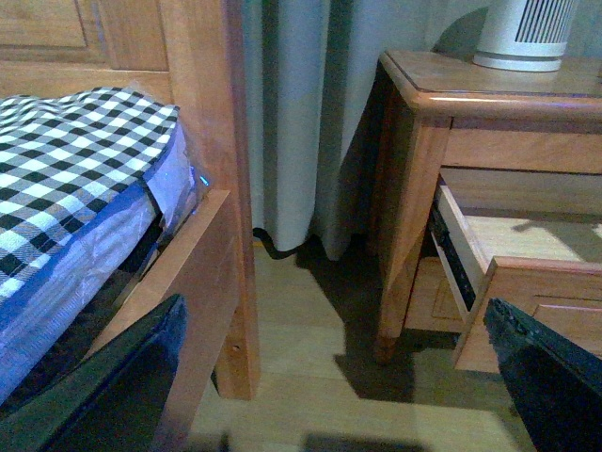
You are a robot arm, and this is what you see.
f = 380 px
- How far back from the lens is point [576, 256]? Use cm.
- Its depth is about 43.0 cm.
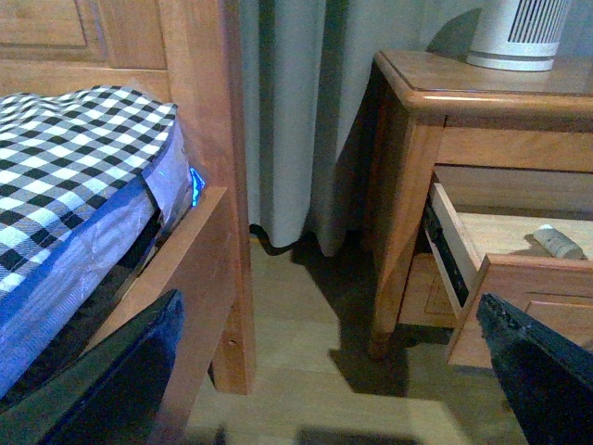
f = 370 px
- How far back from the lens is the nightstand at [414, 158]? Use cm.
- Its depth is about 47.2 cm.
